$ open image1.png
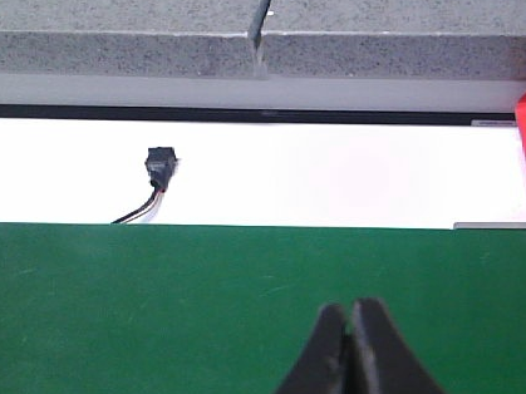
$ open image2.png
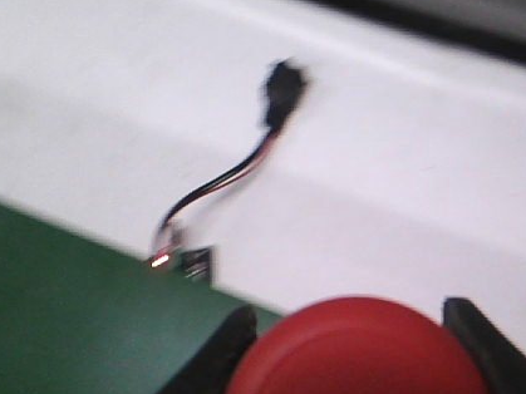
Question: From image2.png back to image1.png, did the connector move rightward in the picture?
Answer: no

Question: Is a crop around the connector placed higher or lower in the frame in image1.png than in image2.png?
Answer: lower

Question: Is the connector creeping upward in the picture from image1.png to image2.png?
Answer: yes

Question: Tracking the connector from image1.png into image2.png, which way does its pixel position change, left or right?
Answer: right

